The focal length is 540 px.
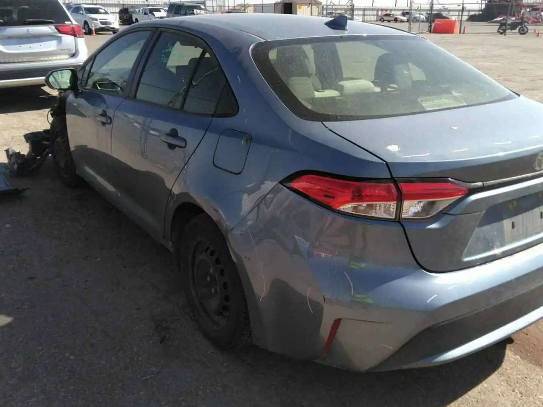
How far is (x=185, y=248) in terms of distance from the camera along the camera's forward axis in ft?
9.63

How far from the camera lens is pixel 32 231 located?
14.0 ft

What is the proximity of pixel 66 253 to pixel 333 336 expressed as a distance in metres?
2.49

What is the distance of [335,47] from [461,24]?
3585 cm

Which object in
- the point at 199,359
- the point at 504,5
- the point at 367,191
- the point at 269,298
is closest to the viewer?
the point at 367,191

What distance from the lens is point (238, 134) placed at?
8.06 feet

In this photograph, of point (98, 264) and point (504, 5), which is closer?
point (98, 264)

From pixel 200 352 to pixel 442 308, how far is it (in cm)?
137

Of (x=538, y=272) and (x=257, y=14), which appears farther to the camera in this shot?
(x=257, y=14)

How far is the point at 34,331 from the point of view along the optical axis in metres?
2.99

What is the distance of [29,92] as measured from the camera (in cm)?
1041

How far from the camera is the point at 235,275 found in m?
2.52

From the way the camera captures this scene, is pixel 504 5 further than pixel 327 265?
Yes

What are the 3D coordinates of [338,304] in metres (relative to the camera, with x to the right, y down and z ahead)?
(0.25, 0.38, 2.03)

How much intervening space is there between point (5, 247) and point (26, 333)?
124 cm

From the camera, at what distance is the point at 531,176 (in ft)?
7.09

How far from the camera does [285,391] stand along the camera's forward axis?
2.58 m

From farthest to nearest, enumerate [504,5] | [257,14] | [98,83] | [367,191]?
[504,5]
[98,83]
[257,14]
[367,191]

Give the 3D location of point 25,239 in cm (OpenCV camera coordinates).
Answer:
(-188, 27, 413)

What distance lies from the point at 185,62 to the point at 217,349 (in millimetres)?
1616

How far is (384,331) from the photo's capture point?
2015 mm

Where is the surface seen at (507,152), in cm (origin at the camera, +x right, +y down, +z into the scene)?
(90, -20, 206)

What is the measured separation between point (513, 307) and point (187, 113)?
5.99ft
